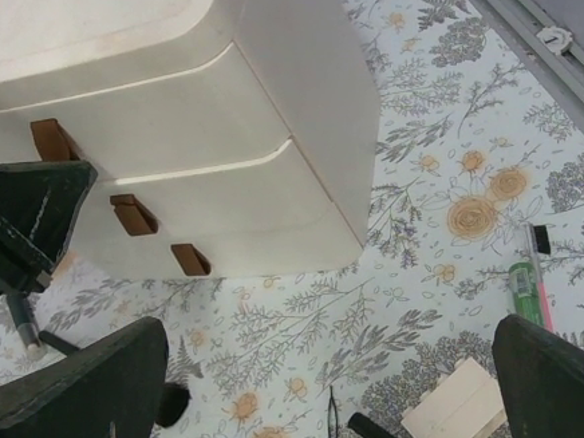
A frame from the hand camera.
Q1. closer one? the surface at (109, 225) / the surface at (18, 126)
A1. That would be the surface at (18, 126).

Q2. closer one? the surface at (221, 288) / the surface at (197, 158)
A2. That would be the surface at (197, 158).

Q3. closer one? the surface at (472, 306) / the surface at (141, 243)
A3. That would be the surface at (472, 306).

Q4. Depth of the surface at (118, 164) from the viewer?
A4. The surface at (118, 164) sits about 39 centimetres away.

